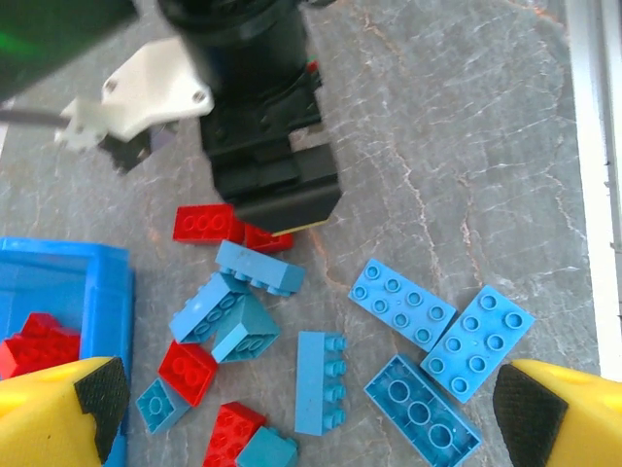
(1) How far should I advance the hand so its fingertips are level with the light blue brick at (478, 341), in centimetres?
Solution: 10.5 centimetres
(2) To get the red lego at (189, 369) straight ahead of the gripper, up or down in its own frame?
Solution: Down
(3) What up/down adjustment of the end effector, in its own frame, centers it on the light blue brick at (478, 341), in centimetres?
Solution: 8.0 centimetres down
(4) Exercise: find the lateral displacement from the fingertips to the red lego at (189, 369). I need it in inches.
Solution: 3.8 inches to the left
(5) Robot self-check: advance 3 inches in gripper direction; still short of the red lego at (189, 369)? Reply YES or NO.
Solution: YES
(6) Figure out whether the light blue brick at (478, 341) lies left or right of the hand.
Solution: Right
